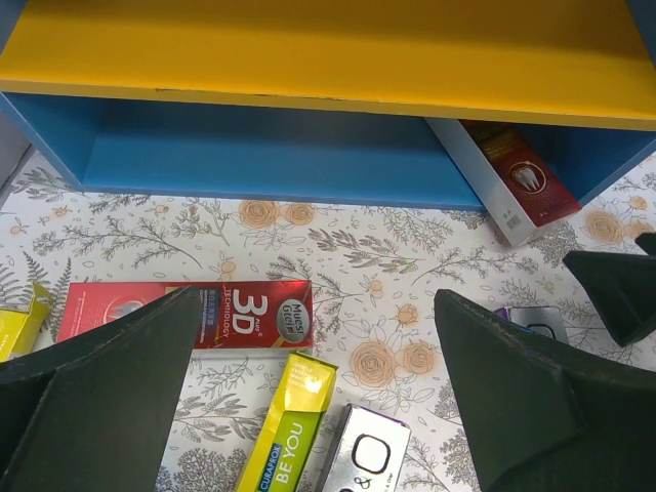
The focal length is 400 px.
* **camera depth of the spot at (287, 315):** 32 centimetres.
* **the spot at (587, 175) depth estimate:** 38 centimetres.
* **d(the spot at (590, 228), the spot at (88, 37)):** 49 centimetres.
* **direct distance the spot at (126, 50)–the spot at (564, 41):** 34 centimetres.
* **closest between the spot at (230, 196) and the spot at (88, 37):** The spot at (88, 37).
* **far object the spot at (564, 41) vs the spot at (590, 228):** The spot at (590, 228).
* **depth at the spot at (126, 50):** 29 centimetres.
